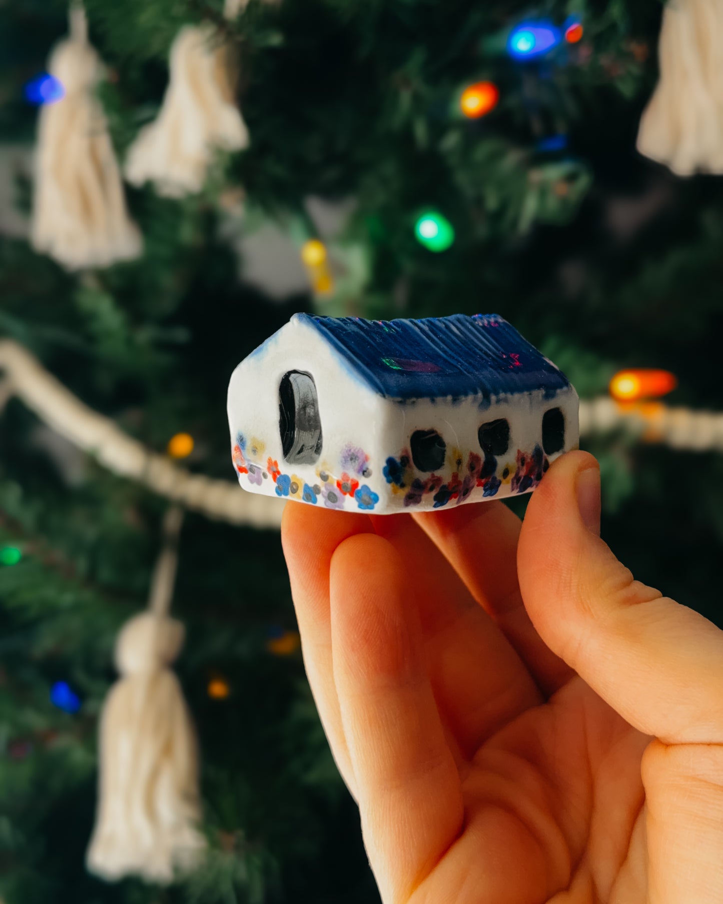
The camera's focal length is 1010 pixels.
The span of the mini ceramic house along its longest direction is 5.8 centimetres.
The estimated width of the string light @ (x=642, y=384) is 0.7 centimetres.
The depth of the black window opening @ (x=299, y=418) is 17.5 centimetres.
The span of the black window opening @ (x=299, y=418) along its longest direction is 1.6 centimetres.
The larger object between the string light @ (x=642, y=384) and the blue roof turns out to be the blue roof.
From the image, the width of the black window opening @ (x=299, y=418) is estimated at 0.7 centimetres.
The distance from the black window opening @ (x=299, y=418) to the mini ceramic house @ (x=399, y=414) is 2.4 centimetres.
